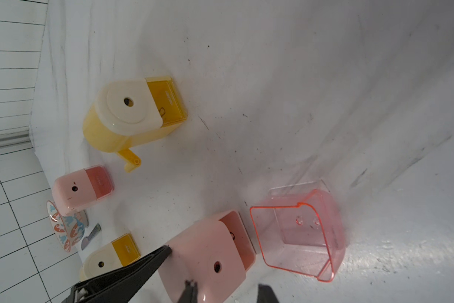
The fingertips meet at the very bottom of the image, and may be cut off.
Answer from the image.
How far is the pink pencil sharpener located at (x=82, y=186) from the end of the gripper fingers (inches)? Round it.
about 16 in
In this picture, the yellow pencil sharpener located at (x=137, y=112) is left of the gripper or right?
left
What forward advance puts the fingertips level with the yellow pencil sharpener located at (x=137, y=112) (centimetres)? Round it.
about 15 cm
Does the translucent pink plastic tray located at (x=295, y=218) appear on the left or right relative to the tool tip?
right
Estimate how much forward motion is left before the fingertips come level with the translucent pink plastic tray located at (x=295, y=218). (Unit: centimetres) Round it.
about 11 cm
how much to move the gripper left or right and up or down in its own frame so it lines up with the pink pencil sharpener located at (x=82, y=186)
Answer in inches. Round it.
10 in left / 5 in down
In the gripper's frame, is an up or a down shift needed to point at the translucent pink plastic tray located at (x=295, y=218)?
down
